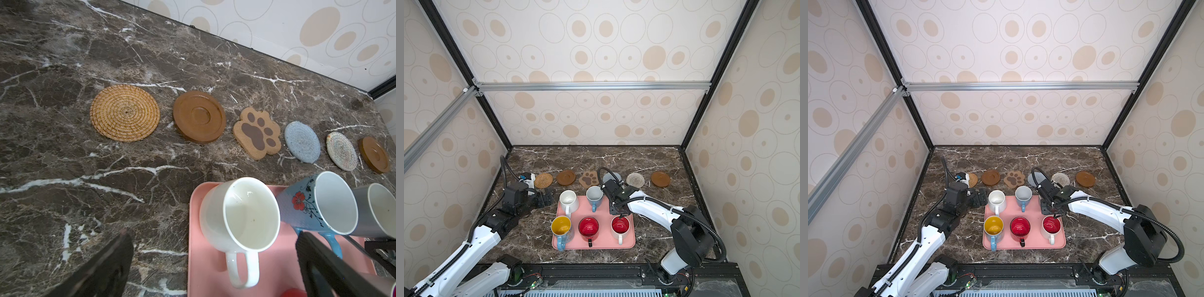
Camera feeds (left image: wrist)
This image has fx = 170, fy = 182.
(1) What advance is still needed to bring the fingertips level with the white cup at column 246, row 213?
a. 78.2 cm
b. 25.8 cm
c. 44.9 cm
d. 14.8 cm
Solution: d
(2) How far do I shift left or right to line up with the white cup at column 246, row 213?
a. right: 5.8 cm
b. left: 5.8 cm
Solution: a
